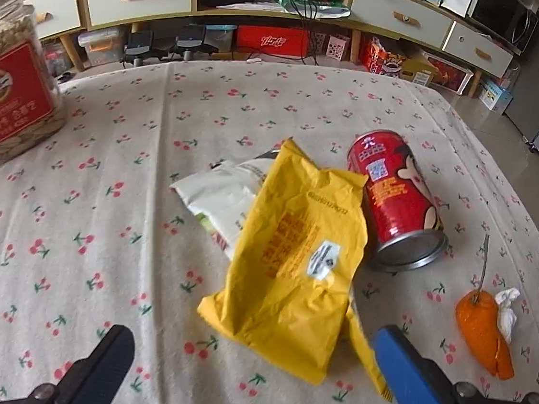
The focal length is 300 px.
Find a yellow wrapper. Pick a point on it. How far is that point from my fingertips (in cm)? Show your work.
Where the fingertips would meet: at (252, 323), depth ≈ 13.1 cm
Yellow wrapper: at (283, 300), depth ≈ 14.9 cm
Forward = object depth − fingertip depth = 14.9 − 13.1 = 1.8 cm
Right of the fingertips ≈ 1.6 cm
Down from the fingertips ≈ -0.7 cm
Distance = √(forward² + right² + down²) = √(1.8² + 1.6² + (-0.7)²) = 2.5 cm
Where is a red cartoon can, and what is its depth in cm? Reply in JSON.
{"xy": [408, 229], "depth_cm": 14.3}
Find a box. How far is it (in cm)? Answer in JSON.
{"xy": [275, 41], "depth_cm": 92.5}
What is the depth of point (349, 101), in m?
0.274
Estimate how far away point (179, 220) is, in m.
0.181
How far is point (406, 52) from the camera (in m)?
1.038
